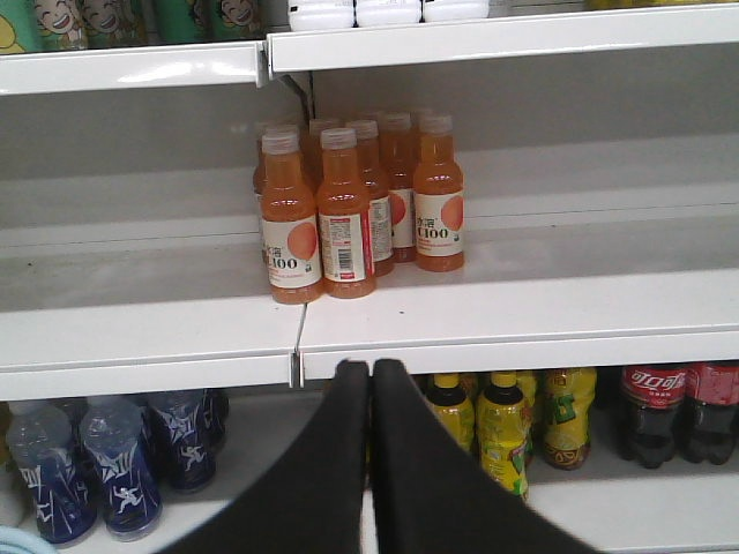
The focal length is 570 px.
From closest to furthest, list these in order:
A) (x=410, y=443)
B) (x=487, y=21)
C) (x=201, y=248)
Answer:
(x=410, y=443) → (x=487, y=21) → (x=201, y=248)

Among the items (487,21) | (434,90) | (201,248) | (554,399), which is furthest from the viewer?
(201,248)

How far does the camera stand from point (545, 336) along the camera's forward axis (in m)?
0.580

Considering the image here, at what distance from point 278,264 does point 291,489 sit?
60.4 cm

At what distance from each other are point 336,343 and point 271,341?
71 mm

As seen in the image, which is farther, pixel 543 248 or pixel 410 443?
pixel 543 248

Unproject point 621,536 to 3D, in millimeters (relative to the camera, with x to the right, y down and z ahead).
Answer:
(313, 338, 705)

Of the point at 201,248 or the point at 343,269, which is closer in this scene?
the point at 343,269

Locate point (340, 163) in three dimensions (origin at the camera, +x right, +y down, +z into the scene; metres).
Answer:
(-0.030, -0.110, 0.642)

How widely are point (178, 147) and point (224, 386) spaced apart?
42.0 centimetres

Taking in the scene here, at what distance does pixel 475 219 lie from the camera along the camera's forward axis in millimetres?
892

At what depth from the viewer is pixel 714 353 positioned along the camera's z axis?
57.6cm

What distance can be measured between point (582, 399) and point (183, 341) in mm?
519

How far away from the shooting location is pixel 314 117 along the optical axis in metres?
0.837

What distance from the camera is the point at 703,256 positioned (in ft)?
2.430

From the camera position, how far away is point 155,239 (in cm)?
89.4

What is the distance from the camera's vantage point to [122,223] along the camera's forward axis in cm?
88.7

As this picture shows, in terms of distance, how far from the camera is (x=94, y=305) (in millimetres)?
717

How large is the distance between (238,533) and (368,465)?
45 millimetres

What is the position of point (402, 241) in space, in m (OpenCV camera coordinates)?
(0.048, -0.026, 0.774)

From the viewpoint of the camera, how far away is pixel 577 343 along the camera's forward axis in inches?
22.59

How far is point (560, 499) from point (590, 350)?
29.6cm

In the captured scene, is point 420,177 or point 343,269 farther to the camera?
point 420,177
